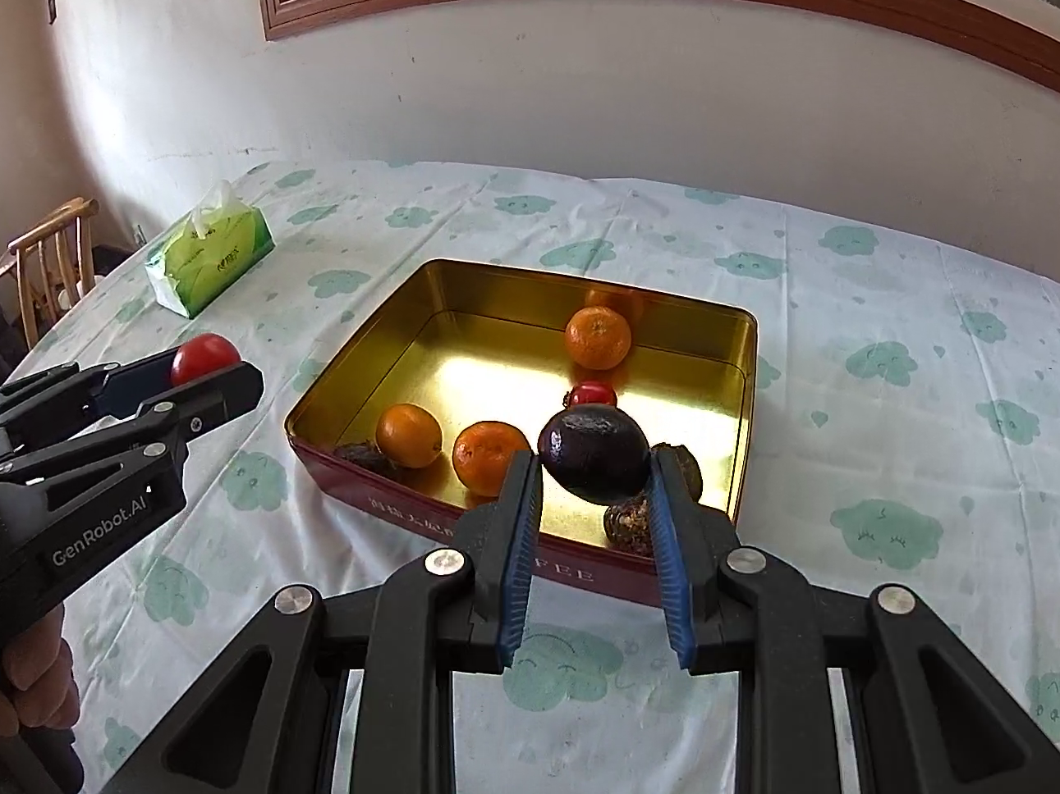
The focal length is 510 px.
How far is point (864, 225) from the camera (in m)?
0.480
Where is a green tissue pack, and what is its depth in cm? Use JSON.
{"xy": [218, 240], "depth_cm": 40.9}
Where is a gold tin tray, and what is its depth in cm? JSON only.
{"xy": [465, 340], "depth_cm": 36.2}
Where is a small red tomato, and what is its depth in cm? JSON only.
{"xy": [209, 352], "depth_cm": 14.9}
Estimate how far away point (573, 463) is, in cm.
11.5
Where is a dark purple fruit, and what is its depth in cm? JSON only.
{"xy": [593, 448], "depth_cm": 11.5}
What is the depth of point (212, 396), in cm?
13.6
